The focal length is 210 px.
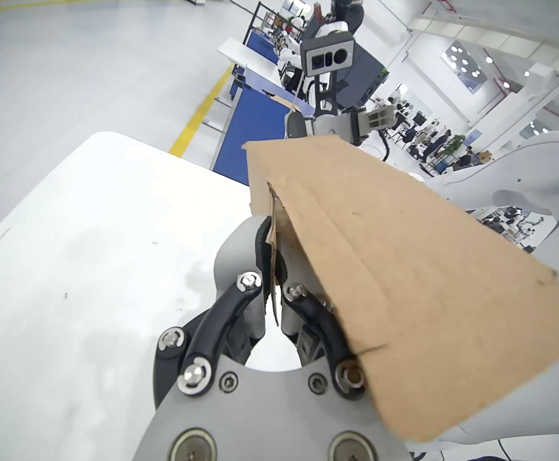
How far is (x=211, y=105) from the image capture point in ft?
7.753

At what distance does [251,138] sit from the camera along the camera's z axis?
1068 mm

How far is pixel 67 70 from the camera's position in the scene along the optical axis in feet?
5.105

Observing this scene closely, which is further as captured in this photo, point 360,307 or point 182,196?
point 182,196

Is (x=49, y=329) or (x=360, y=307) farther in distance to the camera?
(x=49, y=329)

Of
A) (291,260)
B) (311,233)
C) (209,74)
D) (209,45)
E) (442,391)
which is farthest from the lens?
(209,45)

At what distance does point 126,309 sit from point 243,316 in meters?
0.340

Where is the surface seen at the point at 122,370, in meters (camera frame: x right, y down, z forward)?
(-0.221, 0.197, 0.269)

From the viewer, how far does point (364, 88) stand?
4.243 metres

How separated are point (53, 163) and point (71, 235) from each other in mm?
1260

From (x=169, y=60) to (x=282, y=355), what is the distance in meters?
3.516

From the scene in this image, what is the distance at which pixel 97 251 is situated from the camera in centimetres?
34.1

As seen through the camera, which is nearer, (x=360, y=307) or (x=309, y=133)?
(x=360, y=307)

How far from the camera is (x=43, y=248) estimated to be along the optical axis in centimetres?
29.8

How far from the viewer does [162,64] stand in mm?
2396

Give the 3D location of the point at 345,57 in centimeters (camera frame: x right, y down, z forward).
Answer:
(8.5, -22.1, 26.6)

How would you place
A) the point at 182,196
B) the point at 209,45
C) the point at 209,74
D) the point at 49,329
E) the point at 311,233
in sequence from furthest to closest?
the point at 209,45, the point at 209,74, the point at 182,196, the point at 49,329, the point at 311,233

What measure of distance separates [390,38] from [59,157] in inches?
296.53

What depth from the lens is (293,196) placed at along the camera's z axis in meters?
0.098

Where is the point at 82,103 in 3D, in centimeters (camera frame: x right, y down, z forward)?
(-147.7, -95.9, 144.2)

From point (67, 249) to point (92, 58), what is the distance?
8.828 ft

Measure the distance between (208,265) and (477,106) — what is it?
8.106 metres

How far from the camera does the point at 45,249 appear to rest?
0.984 feet
